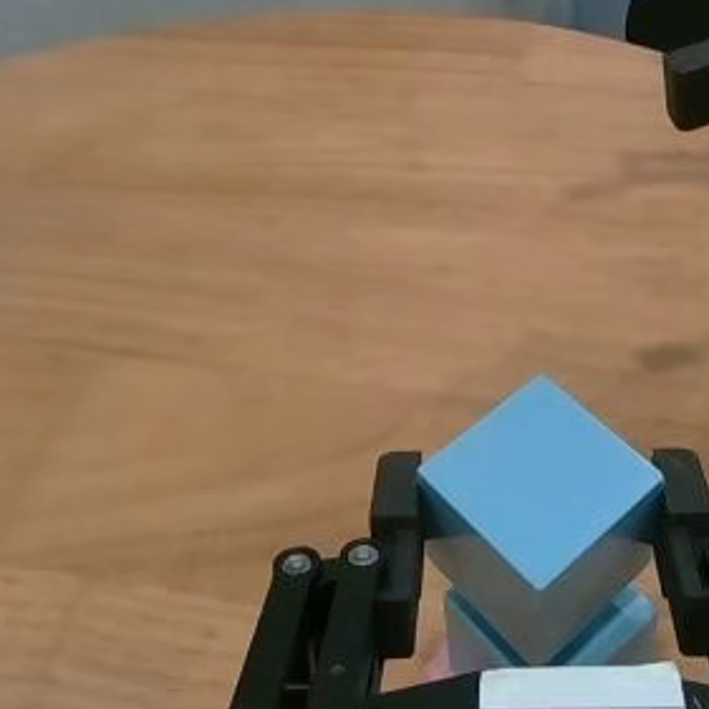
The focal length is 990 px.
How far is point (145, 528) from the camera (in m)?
0.27
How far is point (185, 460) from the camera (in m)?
0.29
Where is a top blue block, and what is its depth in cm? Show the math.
Position in the image: (536, 483)
Opposite edges: (481, 537), (615, 434)
Size in the image = √((615 − 481)² + (537 − 434)²) = 169 px
Physical size ≈ 2.8 cm
Depth = focal length × physical size ÷ size in the image = 990 × 2.8 ÷ 169 = 16.4 cm
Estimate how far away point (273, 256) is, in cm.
35.8
